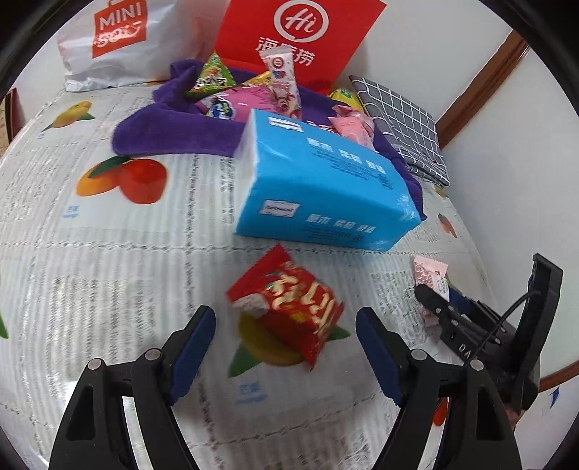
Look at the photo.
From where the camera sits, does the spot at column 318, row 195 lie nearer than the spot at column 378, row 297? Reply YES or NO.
YES.
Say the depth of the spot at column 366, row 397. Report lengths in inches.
4.9
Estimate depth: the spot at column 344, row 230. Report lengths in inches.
6.6
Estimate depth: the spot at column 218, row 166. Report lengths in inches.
7.1
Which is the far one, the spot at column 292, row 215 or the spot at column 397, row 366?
spot at column 292, row 215
